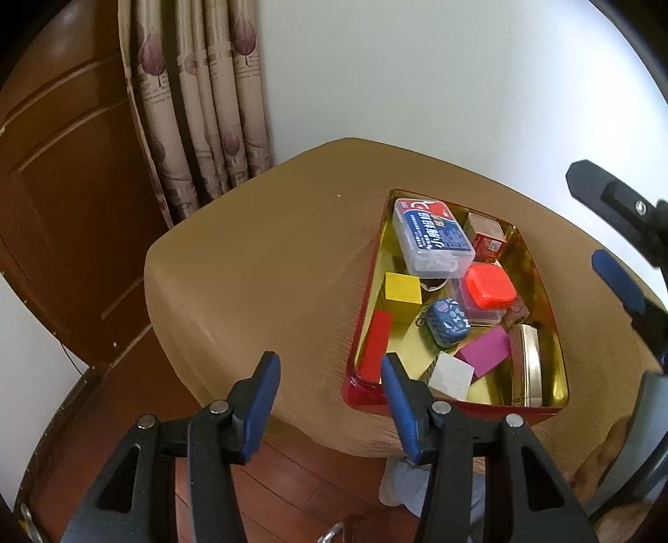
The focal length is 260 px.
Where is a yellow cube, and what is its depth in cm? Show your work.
Location: (402, 295)
Endpoints: (397, 322), (405, 275)
Size in the image = sqrt((405 - 397)**2 + (322 - 275)**2) = 48 px
True size ~ 4.1 cm
Distance = focal length * true size / size in the image = 260 * 4.1 / 48 = 22.2 cm
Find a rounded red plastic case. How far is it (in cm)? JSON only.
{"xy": [490, 287], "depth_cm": 19.9}
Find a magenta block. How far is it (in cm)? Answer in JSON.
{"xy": [490, 349], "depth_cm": 17.8}
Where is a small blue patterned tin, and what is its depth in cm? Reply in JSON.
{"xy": [446, 319], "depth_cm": 19.4}
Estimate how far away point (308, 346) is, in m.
0.210
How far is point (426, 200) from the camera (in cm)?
25.1
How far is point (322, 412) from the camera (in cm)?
18.5
